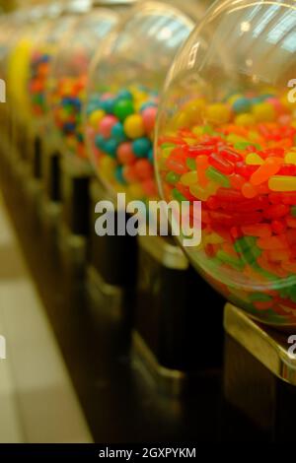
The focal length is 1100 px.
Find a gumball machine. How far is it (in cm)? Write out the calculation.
Location: (42, 82)
Endpoints: (37, 182), (62, 5)
Size in the image = √((62 - 37)² + (182 - 5)²) = 179 px
Physical size ≈ 35.9 cm
Distance = focal length · physical size / size in the image = 1100 · 35.9 / 179 = 220.6 cm
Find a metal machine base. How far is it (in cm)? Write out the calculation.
Location: (175, 317)
Endpoints: (159, 236), (188, 386)
Size in the image = √((188 - 159)² + (386 - 236)²) = 153 px
Physical size ≈ 19.7 cm
Distance = focal length · physical size / size in the image = 1100 · 19.7 / 153 = 141.6 cm
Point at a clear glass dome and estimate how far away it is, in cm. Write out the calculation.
Location: (75, 77)
Endpoints: (61, 150), (95, 8)
Size in the image = √((95 - 61)² + (150 - 8)²) = 146 px
Physical size ≈ 25.0 cm
Distance = focal length · physical size / size in the image = 1100 · 25.0 / 146 = 188.4 cm
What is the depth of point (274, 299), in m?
1.13
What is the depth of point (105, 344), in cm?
153.9
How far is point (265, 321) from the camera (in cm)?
117.0
